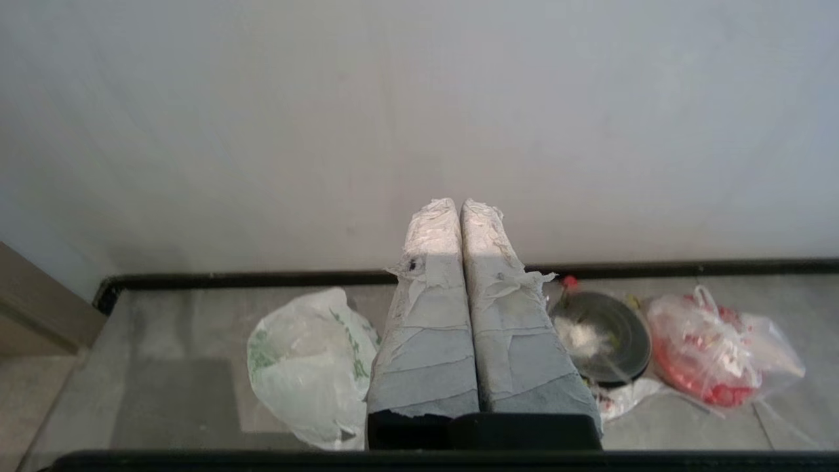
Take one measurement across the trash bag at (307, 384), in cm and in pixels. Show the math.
True span ≈ 22.8 cm
Edge pixels: (299, 438), (321, 291)
Apparent span = √((321 − 299)² + (438 − 291)²) = 149 px
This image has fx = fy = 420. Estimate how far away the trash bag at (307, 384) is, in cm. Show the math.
Distance from the camera = focal length × true span ÷ apparent span = 420 × 22.8 ÷ 149 = 64.3 cm
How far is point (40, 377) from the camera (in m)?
0.797
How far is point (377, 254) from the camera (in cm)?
81.5
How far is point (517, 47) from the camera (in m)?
0.489
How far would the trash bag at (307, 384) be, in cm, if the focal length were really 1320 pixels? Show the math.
Distance from the camera = focal length × true span ÷ apparent span = 1320 × 22.8 ÷ 149 = 202.0 cm
